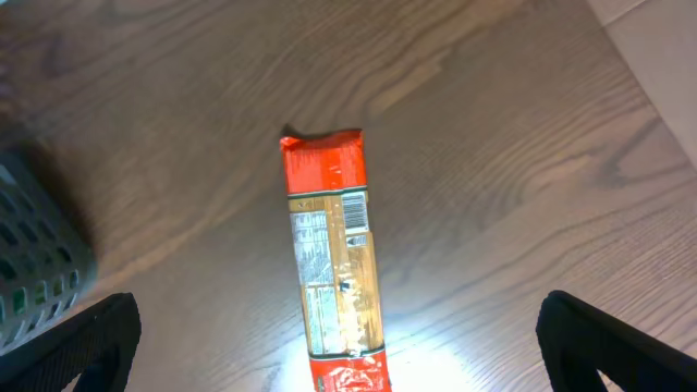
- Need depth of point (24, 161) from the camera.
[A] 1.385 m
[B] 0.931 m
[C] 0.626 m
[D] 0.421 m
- D
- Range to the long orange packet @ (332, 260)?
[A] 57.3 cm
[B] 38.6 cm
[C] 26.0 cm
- B
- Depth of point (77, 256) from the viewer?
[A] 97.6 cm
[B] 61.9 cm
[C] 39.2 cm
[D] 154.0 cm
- C
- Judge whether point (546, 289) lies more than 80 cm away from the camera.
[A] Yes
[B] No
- B
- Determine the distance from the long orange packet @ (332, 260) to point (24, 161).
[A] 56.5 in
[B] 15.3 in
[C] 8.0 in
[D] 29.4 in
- B
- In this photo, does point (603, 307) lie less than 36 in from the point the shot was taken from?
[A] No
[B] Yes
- B
